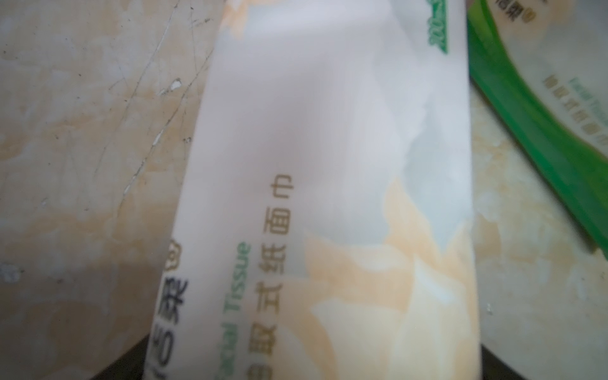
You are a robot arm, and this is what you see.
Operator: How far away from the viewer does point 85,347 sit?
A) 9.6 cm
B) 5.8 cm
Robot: A
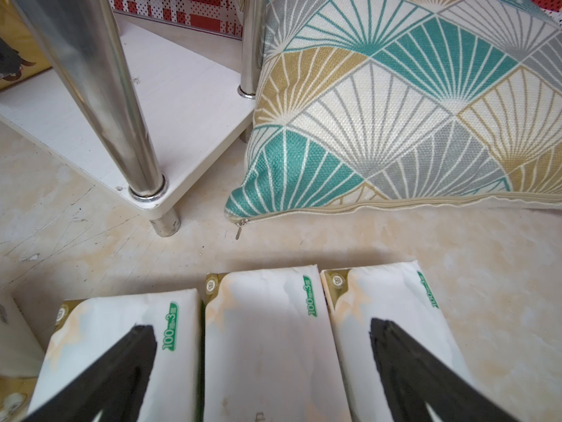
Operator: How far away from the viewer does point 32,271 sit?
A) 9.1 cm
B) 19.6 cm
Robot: B
